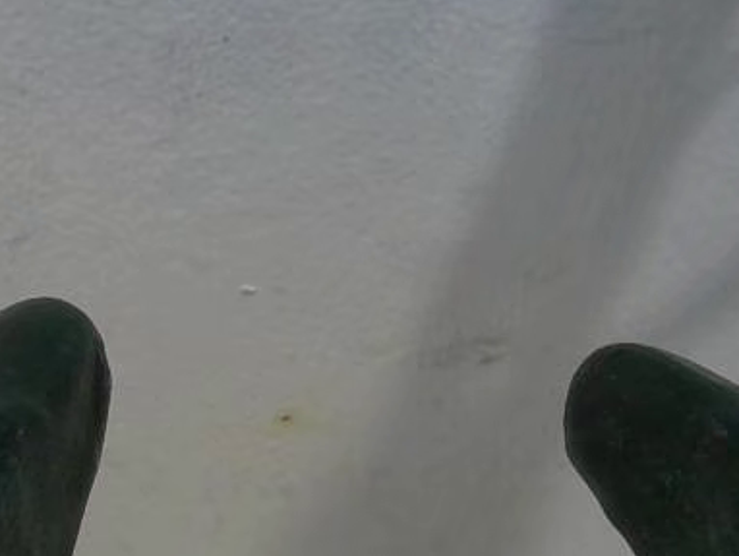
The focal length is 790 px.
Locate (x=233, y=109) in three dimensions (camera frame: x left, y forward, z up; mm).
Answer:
(39, 223, 47)

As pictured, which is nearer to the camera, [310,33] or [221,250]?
[310,33]

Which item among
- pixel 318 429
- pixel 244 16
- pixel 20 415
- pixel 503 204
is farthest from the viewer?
pixel 318 429

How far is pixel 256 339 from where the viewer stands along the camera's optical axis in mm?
268

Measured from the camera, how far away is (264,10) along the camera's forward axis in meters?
0.21

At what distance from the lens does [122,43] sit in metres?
0.21

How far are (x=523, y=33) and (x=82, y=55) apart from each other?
11.9cm

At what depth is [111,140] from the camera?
22.6 centimetres

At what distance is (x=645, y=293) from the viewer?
0.26m

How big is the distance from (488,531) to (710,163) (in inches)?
6.65

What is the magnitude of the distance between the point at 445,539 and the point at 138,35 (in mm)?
230

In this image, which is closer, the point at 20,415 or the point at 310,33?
the point at 20,415

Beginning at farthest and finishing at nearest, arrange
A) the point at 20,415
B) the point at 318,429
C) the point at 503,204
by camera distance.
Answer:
the point at 318,429
the point at 503,204
the point at 20,415

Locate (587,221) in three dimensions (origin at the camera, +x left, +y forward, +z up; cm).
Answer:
(-6.6, 24.8, 1.7)

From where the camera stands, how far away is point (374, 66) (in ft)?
0.72

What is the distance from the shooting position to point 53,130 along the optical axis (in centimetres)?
22.3

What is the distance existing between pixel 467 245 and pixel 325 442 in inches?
3.82

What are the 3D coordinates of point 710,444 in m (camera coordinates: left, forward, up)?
(-0.033, 0.079, -0.016)

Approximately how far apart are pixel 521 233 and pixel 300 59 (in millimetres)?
87

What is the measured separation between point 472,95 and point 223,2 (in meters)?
0.07

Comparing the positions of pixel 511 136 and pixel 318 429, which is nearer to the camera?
pixel 511 136

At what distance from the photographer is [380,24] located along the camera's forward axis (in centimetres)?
21.3

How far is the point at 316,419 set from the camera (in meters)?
0.29
